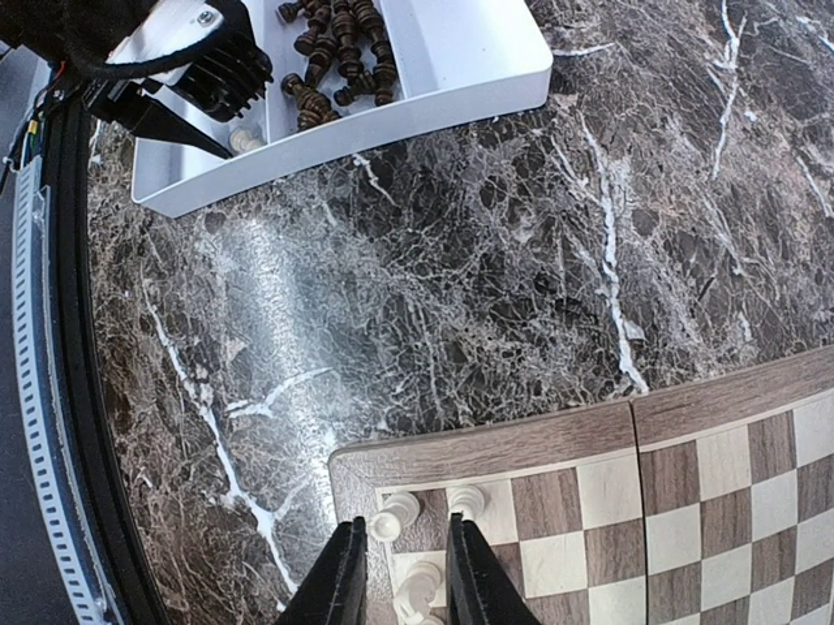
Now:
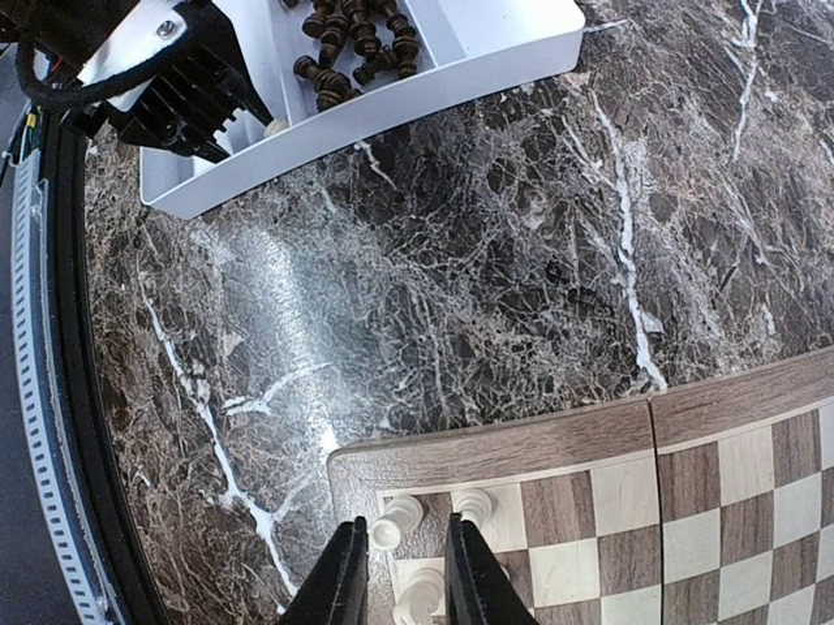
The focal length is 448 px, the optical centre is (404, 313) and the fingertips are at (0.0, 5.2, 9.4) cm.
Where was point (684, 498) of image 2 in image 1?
[665, 493]
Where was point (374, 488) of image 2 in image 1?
[373, 486]
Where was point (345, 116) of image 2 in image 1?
[342, 131]
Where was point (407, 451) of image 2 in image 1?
[404, 449]
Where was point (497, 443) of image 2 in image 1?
[488, 442]
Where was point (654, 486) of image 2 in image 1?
[637, 482]
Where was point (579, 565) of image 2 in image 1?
[567, 557]
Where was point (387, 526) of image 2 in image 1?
[387, 519]
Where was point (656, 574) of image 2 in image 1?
[640, 566]
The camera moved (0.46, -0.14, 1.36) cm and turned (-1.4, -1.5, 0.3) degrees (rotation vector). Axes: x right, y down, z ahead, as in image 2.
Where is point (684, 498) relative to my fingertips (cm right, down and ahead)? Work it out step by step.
In image 1: (665, 493)
Lens distortion: too large to triangulate
Depth by eye ≈ 15.3 cm
Right of the camera ≈ 11.9 cm
Down from the camera ≈ 7.8 cm
From the fingertips = (right, down, depth) - fingertips = (11.9, 7.8, 15.3) - (0.0, 5.2, 9.4) = (11.9, 2.6, 5.9) cm
Would the fingertips close on that exact spot? no
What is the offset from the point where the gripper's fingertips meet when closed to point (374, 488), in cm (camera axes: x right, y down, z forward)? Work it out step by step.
In image 1: (373, 486)
Lens distortion: small
Corrected for the turn = (373, 486) rotated by (1.4, 1.5, -0.3) degrees = (386, 473)
Parallax in y = 473 - 488 = -15 px
Pixels from centre = 473 - 313 = 160 px
Depth = (focal length × move down - pixels from centre × move ahead) / parallax = (448 × (-0.14) - 160 × 1.36) / (-15) = (-62.72 - 217.6) / (-15) = -280.32 / (-15) = 18.7 cm
Right of the camera ≈ -1.3 cm
Down from the camera ≈ 7.7 cm
From the fingertips = (right, down, depth) - fingertips = (-1.3, 7.7, 18.7) - (0.0, 5.2, 9.4) = (-1.3, 2.5, 9.3) cm
Would the fingertips close on that exact spot? no
